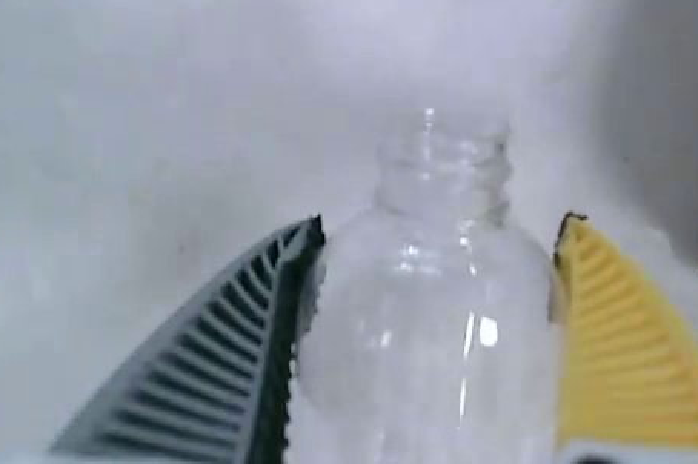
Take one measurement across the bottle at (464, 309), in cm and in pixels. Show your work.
Real size: about 4.1 cm
Edges: (309, 300), (561, 316)
Apparent size = sqrt((561 - 309)^2 + (316 - 300)^2) = 253 px
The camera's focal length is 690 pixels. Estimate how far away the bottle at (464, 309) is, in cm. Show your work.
Depth = focal length * real size / apparent size = 690 * 4.1 / 253 = 11.2 cm
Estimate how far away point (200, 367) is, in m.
0.091
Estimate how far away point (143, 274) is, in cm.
15.2
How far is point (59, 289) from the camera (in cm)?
15.1
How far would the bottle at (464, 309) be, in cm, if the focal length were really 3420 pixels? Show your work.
Depth = focal length * real size / apparent size = 3420 * 4.1 / 253 = 55.4 cm
